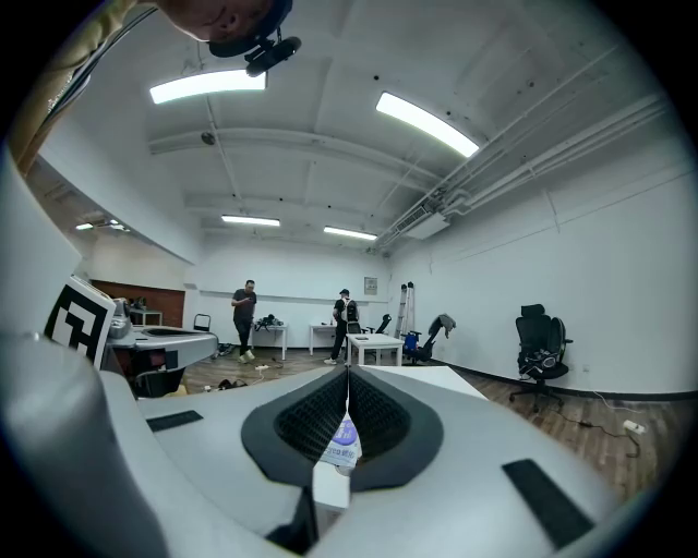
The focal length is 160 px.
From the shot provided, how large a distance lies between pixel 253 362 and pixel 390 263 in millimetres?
4632

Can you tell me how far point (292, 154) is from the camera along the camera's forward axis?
6.513 ft

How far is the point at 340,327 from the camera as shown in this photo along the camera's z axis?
3.347 metres

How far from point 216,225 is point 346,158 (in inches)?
143.85

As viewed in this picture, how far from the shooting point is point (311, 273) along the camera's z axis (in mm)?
4456

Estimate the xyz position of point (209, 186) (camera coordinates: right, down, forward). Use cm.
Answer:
(-278.7, -193.0, 239.2)

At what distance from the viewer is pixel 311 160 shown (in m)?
2.221

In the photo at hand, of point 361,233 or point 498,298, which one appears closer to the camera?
point 498,298

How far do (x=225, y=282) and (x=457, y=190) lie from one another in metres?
5.437

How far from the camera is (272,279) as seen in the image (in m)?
4.081

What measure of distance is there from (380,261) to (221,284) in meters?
4.647

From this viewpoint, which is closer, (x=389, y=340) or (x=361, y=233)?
(x=389, y=340)

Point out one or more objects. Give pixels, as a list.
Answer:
- pack [341, 439]

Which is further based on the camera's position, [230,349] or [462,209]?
[230,349]

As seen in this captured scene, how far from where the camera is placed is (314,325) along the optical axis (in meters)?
4.286

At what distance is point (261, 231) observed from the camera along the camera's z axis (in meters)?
3.959

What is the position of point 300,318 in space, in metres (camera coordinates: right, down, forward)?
(-1.310, 0.934, 4.194)

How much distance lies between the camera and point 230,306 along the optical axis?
142.22 inches
